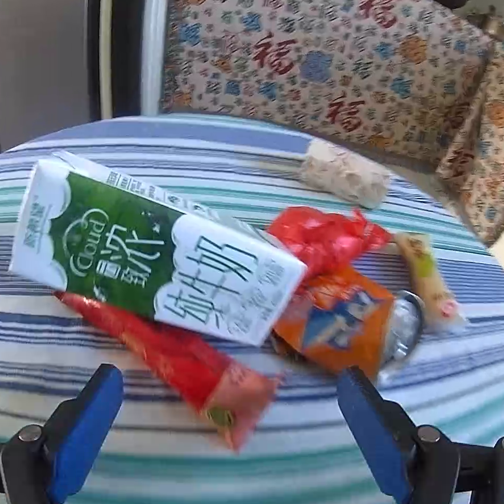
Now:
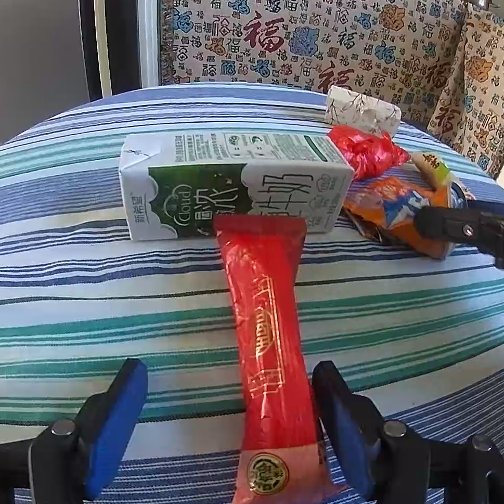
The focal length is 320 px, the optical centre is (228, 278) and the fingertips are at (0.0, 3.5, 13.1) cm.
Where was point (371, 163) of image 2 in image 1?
[330, 253]
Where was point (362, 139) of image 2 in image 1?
[320, 224]
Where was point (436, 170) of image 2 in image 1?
[417, 261]
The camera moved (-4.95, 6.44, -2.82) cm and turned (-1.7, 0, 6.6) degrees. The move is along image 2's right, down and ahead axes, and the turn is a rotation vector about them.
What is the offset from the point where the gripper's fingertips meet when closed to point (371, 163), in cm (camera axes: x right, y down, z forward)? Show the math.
Match in image 1: (330, 253)
Lens distortion: too large to triangulate
Depth: about 21.4 cm
Right of the camera: about 10.8 cm
Down from the camera: about -8.7 cm
From the fingertips = (right, down, depth) - fingertips = (10.8, -8.7, 21.4) - (0.0, 3.5, 13.1) = (10.8, -12.2, 8.3) cm
Between the fingers? no
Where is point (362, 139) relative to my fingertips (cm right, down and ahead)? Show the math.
Match in image 1: (320, 224)
Lens distortion: too large to triangulate
Depth: about 21.2 cm
Right of the camera: about 10.2 cm
Down from the camera: about -10.6 cm
From the fingertips = (right, down, depth) - fingertips = (10.2, -10.6, 21.2) - (0.0, 3.5, 13.1) = (10.2, -14.1, 8.1) cm
Between the fingers? no
